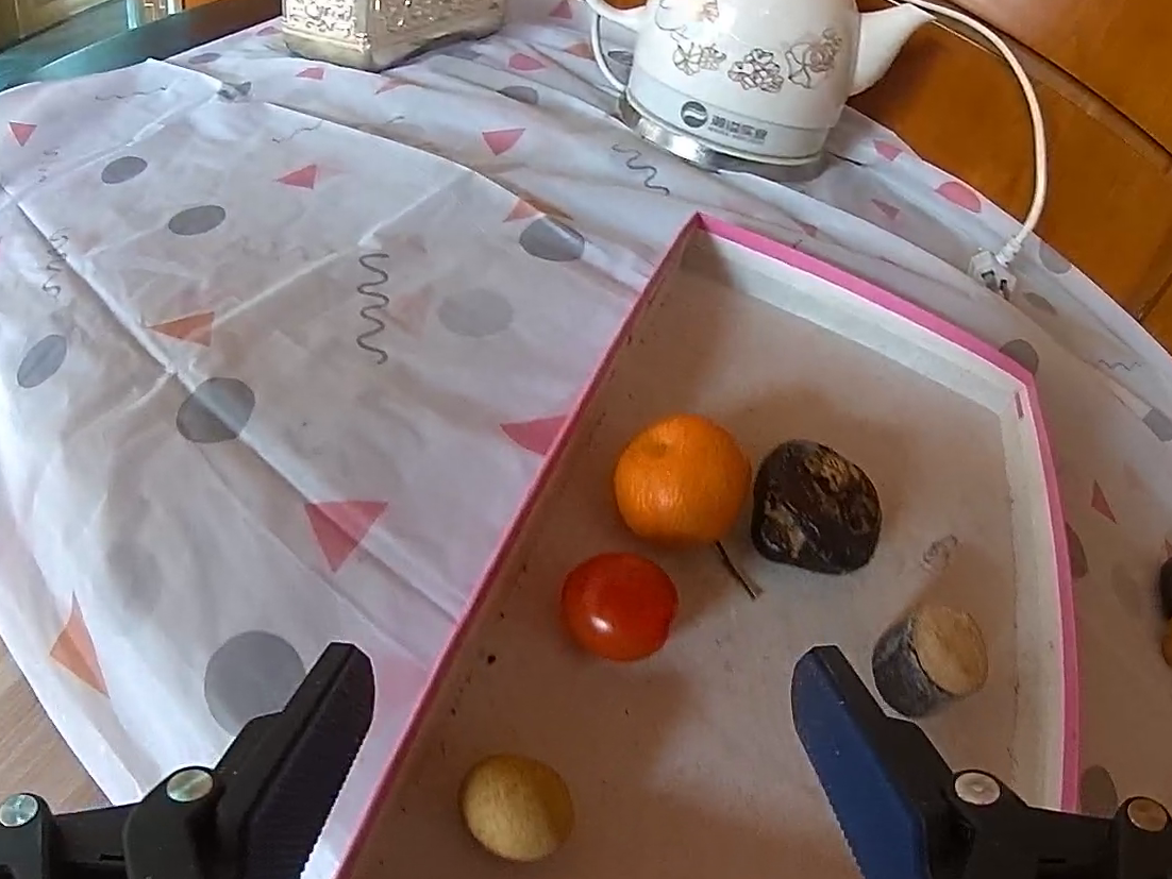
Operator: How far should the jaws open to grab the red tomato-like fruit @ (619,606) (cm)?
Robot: 3.1 cm
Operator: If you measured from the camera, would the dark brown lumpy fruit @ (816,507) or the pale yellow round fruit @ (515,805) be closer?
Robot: The pale yellow round fruit
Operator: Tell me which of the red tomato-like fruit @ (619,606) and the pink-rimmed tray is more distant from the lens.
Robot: The pink-rimmed tray
